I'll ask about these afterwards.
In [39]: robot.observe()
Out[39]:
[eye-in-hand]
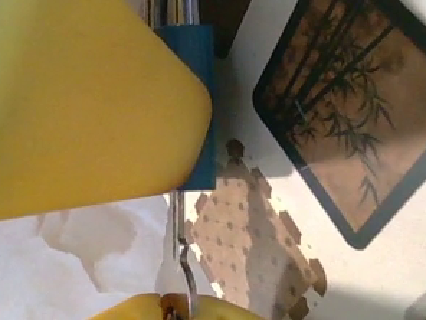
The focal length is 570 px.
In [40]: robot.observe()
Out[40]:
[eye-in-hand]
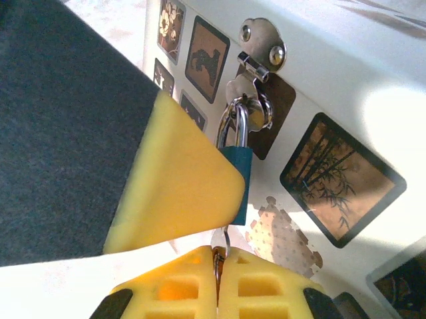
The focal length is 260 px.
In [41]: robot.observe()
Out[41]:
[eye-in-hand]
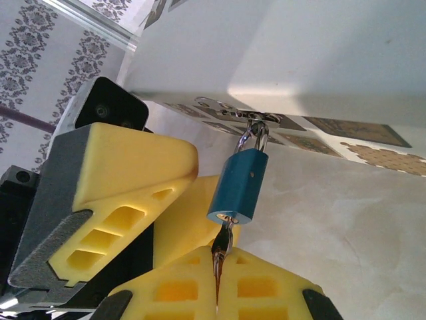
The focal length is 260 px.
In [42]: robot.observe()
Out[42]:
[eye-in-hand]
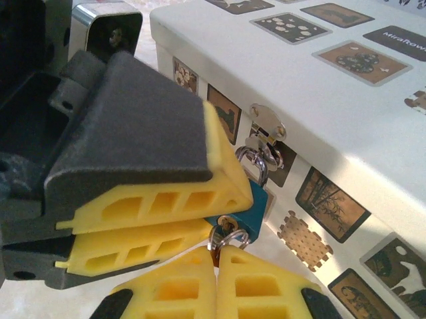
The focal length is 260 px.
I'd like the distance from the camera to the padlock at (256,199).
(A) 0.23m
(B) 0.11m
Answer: (B)
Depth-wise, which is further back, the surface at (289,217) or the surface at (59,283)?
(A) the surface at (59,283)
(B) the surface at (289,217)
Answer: (B)
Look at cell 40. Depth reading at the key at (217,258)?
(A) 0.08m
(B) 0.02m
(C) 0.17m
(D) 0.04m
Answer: (A)
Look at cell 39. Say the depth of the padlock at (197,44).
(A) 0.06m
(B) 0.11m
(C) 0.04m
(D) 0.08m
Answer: (D)
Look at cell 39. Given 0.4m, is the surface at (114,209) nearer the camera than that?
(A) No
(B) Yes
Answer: (B)
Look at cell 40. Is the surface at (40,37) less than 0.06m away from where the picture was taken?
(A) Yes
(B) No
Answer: (A)
